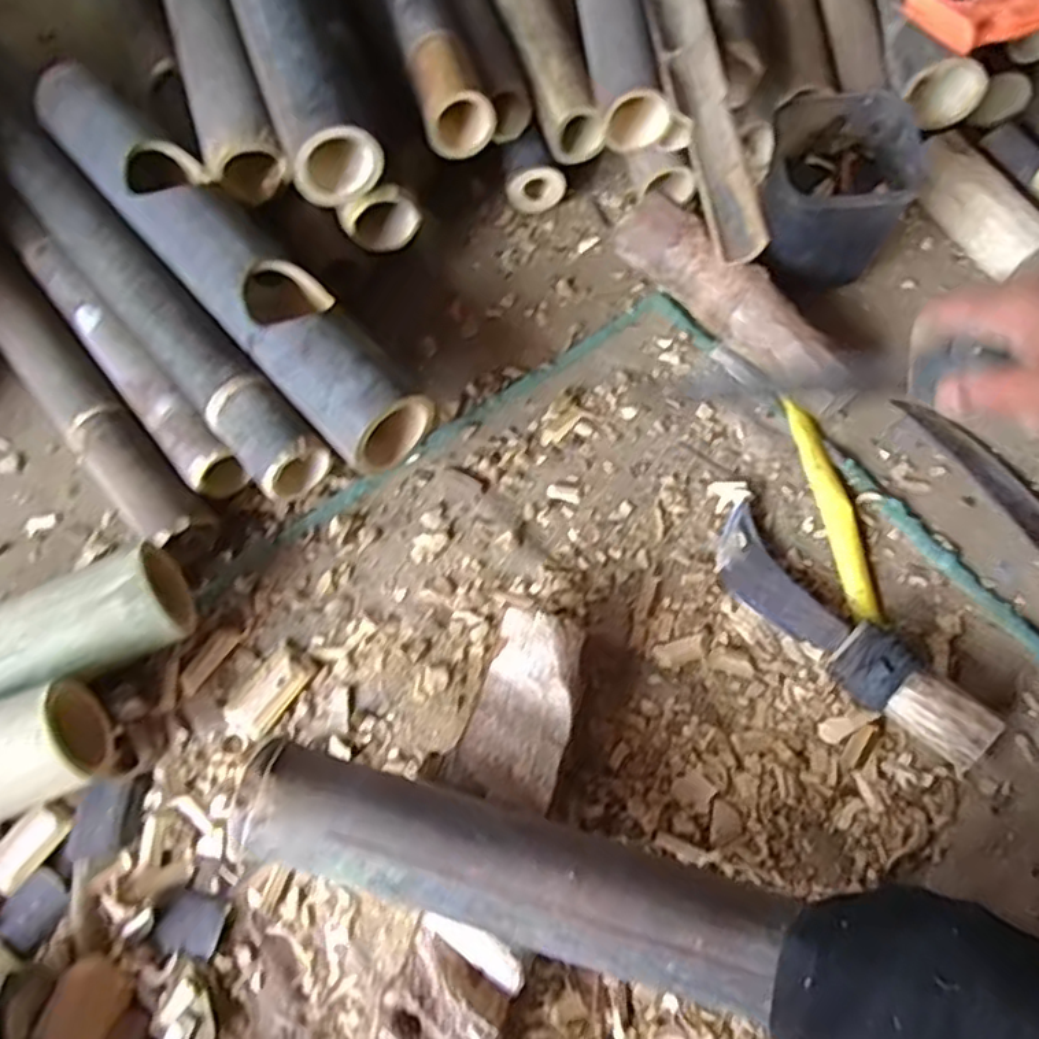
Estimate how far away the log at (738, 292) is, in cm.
71.2
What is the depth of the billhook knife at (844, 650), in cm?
60.5
